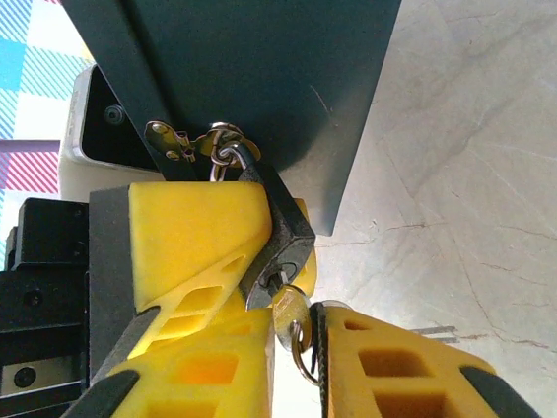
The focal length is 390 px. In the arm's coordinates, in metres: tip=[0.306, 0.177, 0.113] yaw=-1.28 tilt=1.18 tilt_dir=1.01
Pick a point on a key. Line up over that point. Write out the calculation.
Key: pixel (292, 313)
Spot straight below the gripper: (528, 317)
Error right in the image ≈ 0.000 m
Error up in the image ≈ 0.004 m
Image right, in the arm's axes = (cos(yaw), sin(yaw)) = (cos(-1.28), sin(-1.28)) = (0.287, -0.958)
Image up, in the arm's axes = (-sin(yaw), cos(yaw)) = (0.958, 0.287)
Move = error right · image right + error up · image up = 0.000 · (0.287, -0.958) + 0.004 · (0.958, 0.287) = (0.004, 0.001) m
Target = tip + move = (0.306, 0.177) + (0.004, 0.001) = (0.310, 0.178) m
Length of the move = √(0.004² + 0.001²) = 0.004 m
Already lined up (within 0.02 m)? 0.004 < 0.02, so yes
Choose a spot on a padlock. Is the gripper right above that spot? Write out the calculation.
Padlock: pixel (277, 231)
Spot straight below the gripper: (528, 317)
Error right in the image ≈ -0.001 m
Error up in the image ≈ 0.023 m
Image right, in the arm's axes = (cos(yaw), sin(yaw)) = (cos(-1.28), sin(-1.28)) = (0.287, -0.958)
Image up, in the arm's axes = (-sin(yaw), cos(yaw)) = (0.958, 0.287)
Move = error right · image right + error up · image up = -0.001 · (0.287, -0.958) + 0.023 · (0.958, 0.287) = (0.022, 0.008) m
Target = tip + move = (0.306, 0.177) + (0.022, 0.008) = (0.328, 0.185) m
Length of the move = √(0.022² + 0.008²) = 0.023 m
Lined up (within 0.02 m)? 0.023 ≥ 0.02, so no
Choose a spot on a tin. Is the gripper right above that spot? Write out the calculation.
Tin: pixel (256, 34)
Spot straight below the gripper: (528, 317)
Error right in the image ≈ 0.012 m, after correcting for the viewing angle (in raw pixels, the point is left of the landing spot)
Error up in the image ≈ 0.069 m
Image right, in the arm's axes = (cos(yaw), sin(yaw)) = (cos(-1.28), sin(-1.28)) = (0.287, -0.958)
Image up, in the arm's axes = (-sin(yaw), cos(yaw)) = (0.958, 0.287)
Move = error right · image right + error up · image up = 0.012 · (0.287, -0.958) + 0.069 · (0.958, 0.287) = (0.070, 0.008) m
Target = tip + move = (0.306, 0.177) + (0.070, 0.008) = (0.376, 0.185) m
Length of the move = √(0.070² + 0.008²) = 0.070 m
Lined up (within 0.02 m)? 0.070 ≥ 0.02, so no
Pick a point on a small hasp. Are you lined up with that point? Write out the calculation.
Small hasp: pixel (168, 137)
Spot straight below the gripper: (528, 317)
Error right in the image ≈ -0.035 m
Error up in the image ≈ 0.058 m
Image right, in the arm's axes = (cos(yaw), sin(yaw)) = (cos(-1.28), sin(-1.28)) = (0.287, -0.958)
Image up, in the arm's axes = (-sin(yaw), cos(yaw)) = (0.958, 0.287)
Move = error right · image right + error up · image up = -0.035 · (0.287, -0.958) + 0.058 · (0.958, 0.287) = (0.046, 0.050) m
Target = tip + move = (0.306, 0.177) + (0.046, 0.050) = (0.352, 0.227) m
Length of the move = √(0.046² + 0.050²) = 0.068 m
Lined up (within 0.02 m)? 0.068 ≥ 0.02, so no
